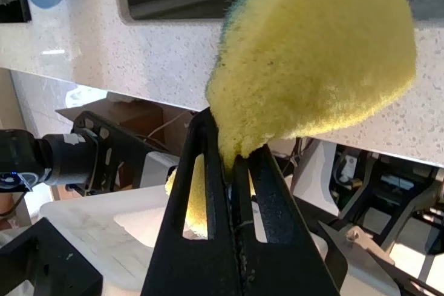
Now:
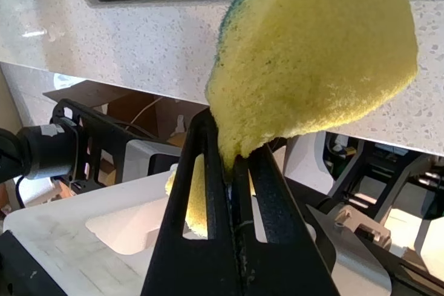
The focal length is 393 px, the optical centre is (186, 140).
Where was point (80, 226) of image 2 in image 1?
[109, 220]
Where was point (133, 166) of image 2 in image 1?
[152, 176]
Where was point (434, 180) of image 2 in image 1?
[439, 216]
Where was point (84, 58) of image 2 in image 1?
[113, 71]
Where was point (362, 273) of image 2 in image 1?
[372, 284]
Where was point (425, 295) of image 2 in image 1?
out of view
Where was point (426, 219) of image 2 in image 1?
[429, 254]
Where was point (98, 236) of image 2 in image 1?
[127, 230]
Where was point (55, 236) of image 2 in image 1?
[88, 227]
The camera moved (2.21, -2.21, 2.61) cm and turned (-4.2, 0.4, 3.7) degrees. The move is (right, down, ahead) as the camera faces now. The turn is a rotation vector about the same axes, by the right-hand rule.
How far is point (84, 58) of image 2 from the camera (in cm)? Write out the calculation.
Match in image 1: (113, 71)
Lens distortion: small
Corrected for the turn = (113, 71) rotated by (4.2, -0.4, -3.7) degrees = (104, 46)
Parallax in x = 104 − 84 = 20 px
Pixels from centre = 104 − 186 = -82 px
Depth = (focal length × move right − pixels from centre × move ahead) ÷ parallax = (393 × 2.21 − (-82) × 2.61) ÷ 20 = (868.53 − (-214.02)) ÷ 20 = 1082.55 ÷ 20 = 54.1 cm
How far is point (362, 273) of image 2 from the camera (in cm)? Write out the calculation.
Match in image 1: (372, 284)
Lens distortion: small
Corrected for the turn = (372, 284) rotated by (4.2, -0.4, -3.7) degrees = (372, 240)
Parallax in y = 240 − 273 = -33 px
Pixels from centre = 240 − 140 = 100 px
Depth = (focal length × move down − pixels from centre × move ahead) ÷ parallax = (393 × (-2.21) − 100 × 2.61) ÷ (-33) = (-868.53 − 261) ÷ (-33) = -1129.53 ÷ (-33) = 34.2 cm
